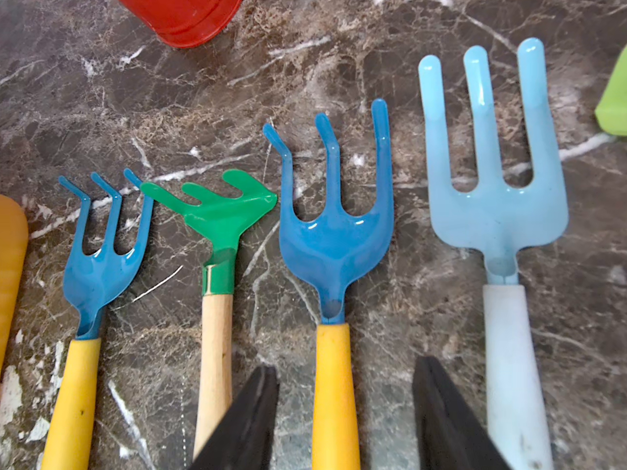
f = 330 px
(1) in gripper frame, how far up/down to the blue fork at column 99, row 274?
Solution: Down: 2.6 in.
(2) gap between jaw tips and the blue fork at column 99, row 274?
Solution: 9.0 in.
